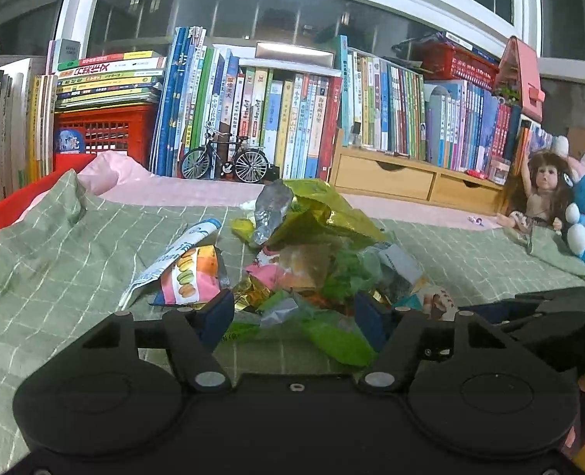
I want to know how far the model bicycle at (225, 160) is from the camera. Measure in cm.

54

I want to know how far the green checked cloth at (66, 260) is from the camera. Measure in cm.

21

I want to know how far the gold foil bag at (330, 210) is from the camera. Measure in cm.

23

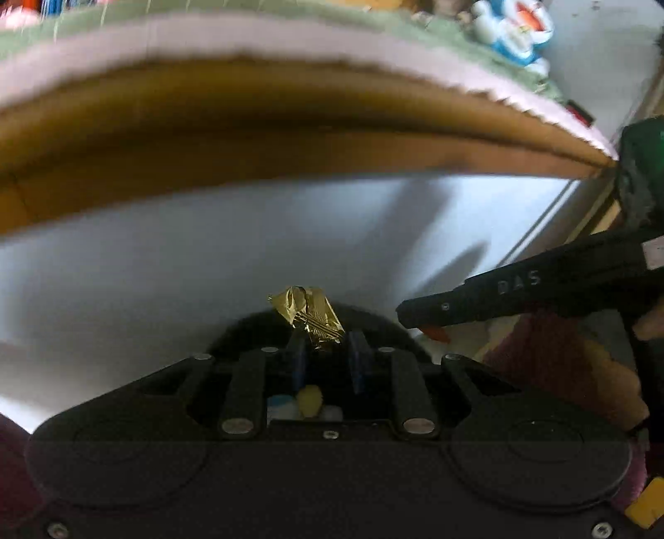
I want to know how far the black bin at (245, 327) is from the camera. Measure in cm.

29

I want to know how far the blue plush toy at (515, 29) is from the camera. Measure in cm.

42

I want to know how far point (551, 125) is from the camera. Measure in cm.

22

